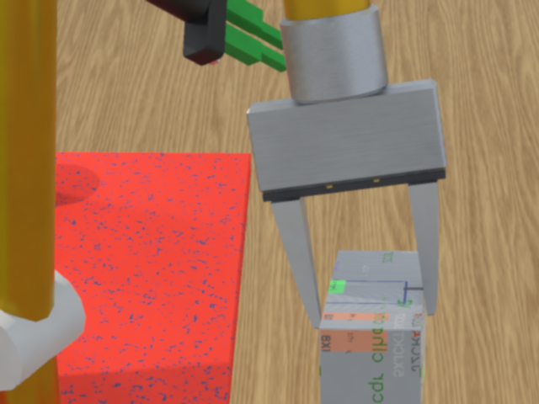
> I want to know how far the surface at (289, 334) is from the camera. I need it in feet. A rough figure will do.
11
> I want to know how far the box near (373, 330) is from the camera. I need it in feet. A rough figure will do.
4
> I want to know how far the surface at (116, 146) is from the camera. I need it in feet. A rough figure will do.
13
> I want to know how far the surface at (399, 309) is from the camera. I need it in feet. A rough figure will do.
4
